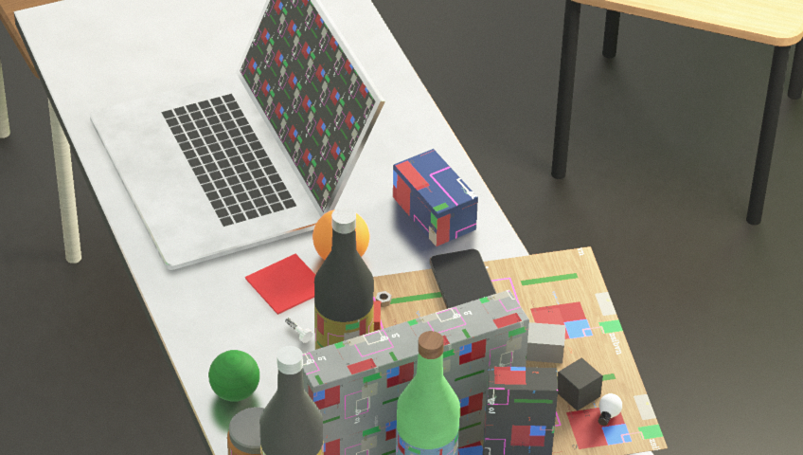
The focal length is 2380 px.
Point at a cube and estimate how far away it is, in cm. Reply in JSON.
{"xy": [579, 384], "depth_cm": 309.5}
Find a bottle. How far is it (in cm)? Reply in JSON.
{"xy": [428, 406], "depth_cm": 283.2}
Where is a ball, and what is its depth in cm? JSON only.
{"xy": [234, 375], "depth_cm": 307.3}
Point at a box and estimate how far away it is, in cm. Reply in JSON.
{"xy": [435, 197], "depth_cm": 331.3}
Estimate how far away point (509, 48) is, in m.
4.809
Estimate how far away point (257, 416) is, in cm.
297.3
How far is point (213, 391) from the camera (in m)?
3.101
